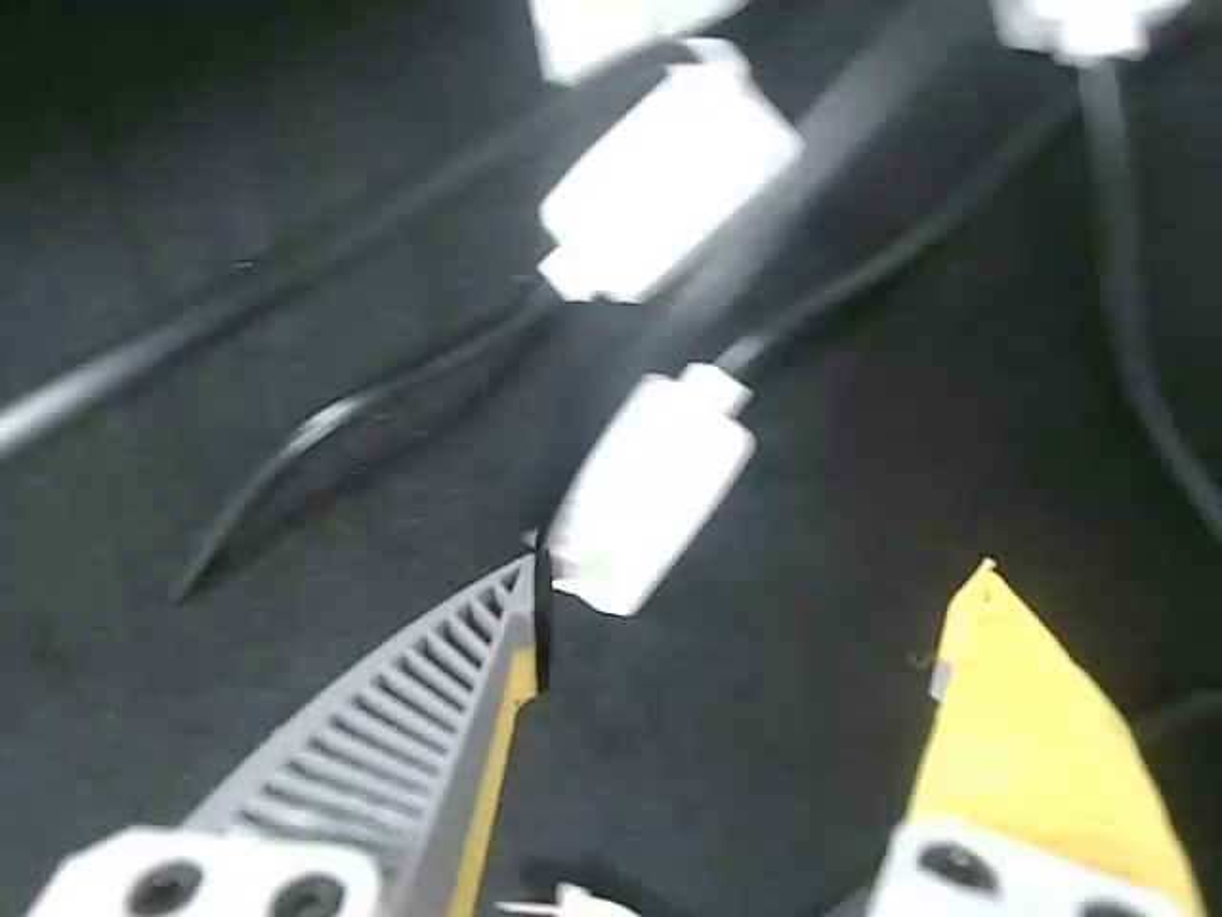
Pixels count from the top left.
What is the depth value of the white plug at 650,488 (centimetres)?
18.2 cm.
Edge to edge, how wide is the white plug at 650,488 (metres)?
0.030 m.
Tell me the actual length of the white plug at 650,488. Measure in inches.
2.3 in.
